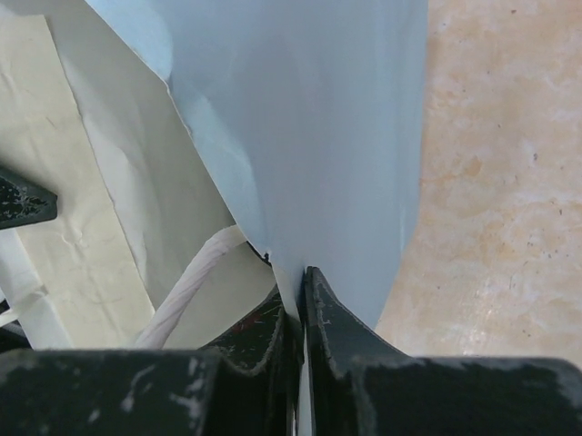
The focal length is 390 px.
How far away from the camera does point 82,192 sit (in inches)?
7.38

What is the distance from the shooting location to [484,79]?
373 millimetres

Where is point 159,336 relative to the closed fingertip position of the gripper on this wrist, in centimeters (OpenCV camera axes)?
(-7.5, 4.3, 6.6)

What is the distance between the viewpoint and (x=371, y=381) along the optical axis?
3.1 cm

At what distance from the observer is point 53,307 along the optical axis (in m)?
0.18

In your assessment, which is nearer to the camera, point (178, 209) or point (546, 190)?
point (178, 209)

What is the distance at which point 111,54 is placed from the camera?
187 mm

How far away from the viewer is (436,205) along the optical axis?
375mm

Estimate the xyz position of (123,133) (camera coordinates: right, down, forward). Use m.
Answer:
(-0.082, -0.041, 0.198)

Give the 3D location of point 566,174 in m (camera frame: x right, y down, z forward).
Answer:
(0.258, -0.040, 0.351)

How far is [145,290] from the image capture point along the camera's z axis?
213 millimetres

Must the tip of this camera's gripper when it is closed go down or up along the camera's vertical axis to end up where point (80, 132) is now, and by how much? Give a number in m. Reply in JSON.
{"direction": "up", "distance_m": 0.060}

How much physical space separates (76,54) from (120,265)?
99 mm

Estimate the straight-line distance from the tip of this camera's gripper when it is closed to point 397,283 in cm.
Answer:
25.4

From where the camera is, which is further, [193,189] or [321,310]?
[193,189]

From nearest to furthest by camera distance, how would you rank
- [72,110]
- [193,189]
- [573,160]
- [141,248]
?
[72,110] < [141,248] < [193,189] < [573,160]

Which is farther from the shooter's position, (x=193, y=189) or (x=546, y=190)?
(x=546, y=190)

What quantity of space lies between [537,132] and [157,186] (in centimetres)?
34.4

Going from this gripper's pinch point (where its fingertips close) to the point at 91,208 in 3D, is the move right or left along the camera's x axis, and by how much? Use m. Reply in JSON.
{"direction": "left", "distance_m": 0.099}

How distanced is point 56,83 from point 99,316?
0.356 ft

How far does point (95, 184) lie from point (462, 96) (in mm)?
336

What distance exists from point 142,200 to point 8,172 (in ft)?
0.19

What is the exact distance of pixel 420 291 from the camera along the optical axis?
0.37 meters

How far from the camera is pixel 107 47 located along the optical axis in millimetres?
184

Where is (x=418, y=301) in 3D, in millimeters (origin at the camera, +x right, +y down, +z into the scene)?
(124, 81, 373)

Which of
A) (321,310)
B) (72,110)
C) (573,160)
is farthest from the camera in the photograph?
(573,160)
